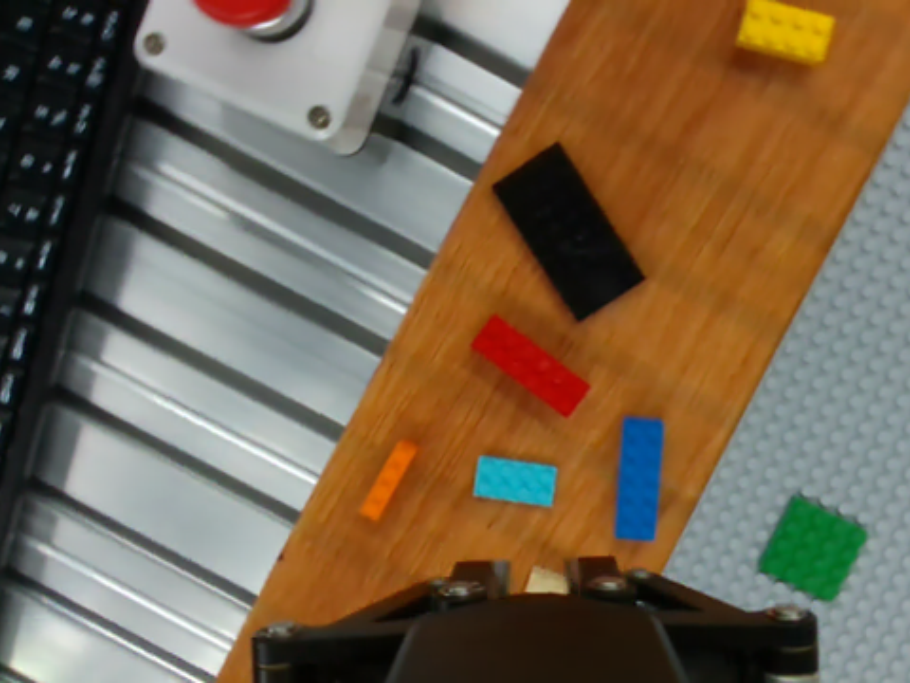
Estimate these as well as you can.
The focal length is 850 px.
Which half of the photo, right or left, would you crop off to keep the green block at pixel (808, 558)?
left
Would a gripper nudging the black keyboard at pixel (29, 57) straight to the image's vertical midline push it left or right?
right
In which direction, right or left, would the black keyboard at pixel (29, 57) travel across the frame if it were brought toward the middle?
right
